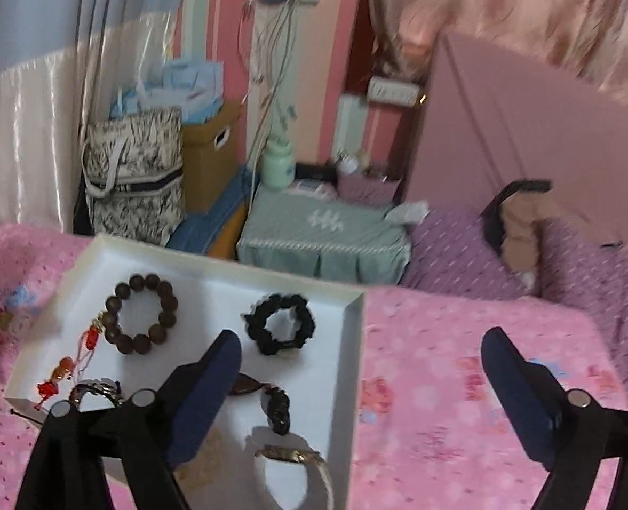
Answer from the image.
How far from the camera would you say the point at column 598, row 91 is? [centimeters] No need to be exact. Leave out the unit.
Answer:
67
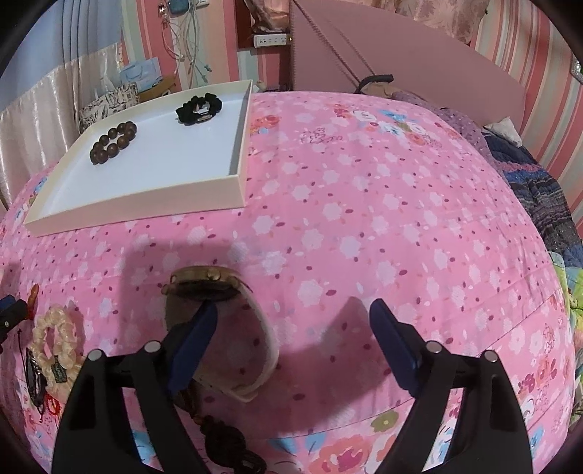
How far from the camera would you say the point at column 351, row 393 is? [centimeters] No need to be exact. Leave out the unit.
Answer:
10
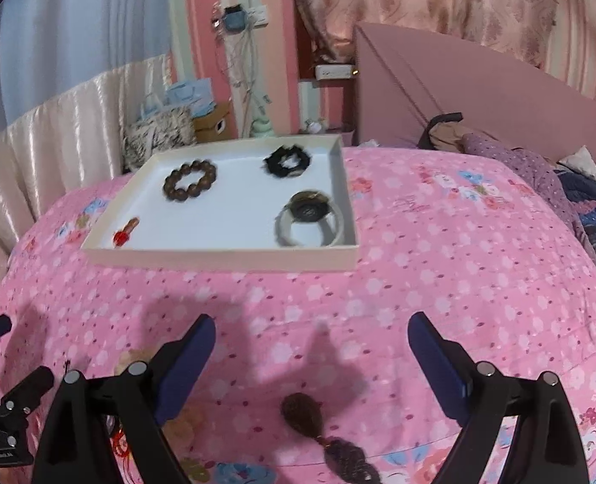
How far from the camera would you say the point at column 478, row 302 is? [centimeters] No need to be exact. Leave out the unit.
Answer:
19
